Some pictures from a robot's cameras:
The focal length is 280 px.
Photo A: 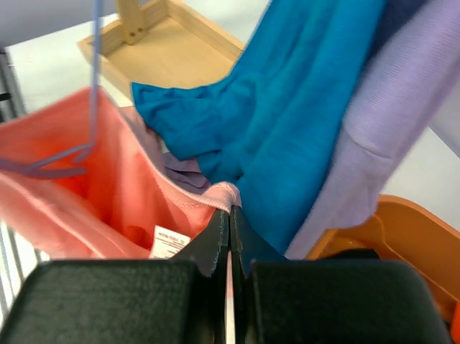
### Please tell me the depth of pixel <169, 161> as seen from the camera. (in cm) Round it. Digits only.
51

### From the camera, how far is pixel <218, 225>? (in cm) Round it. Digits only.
11

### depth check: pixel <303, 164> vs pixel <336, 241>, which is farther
pixel <336, 241>

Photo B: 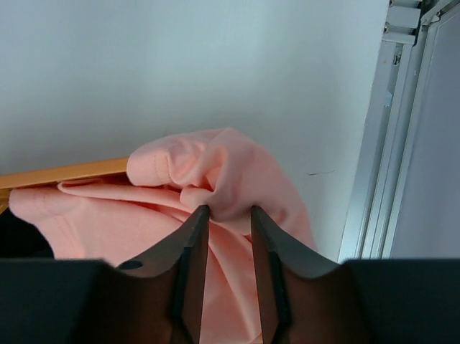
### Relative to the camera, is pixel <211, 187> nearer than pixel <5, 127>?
yep

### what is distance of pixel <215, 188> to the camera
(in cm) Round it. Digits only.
15

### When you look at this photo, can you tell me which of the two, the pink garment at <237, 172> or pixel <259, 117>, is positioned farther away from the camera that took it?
pixel <259, 117>

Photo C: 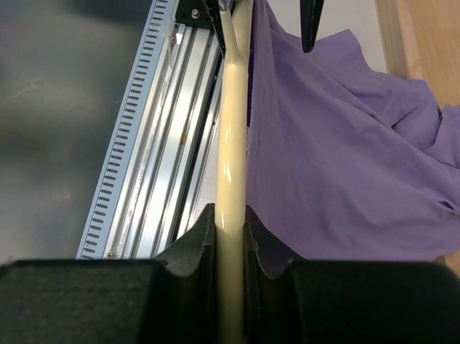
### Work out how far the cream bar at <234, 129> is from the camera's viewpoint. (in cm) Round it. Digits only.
12

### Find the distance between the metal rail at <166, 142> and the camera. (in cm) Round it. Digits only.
43

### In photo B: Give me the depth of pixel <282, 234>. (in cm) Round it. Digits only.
10

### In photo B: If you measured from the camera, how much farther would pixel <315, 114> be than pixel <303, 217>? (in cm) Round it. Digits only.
16

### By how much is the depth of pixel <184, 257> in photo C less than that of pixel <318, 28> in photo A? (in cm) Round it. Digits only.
3

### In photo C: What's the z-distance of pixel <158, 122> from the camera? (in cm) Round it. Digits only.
44

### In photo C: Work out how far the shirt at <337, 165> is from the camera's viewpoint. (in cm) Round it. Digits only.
32

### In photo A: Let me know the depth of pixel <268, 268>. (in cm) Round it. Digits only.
3

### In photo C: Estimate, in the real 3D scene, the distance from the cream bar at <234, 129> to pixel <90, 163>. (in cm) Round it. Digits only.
38

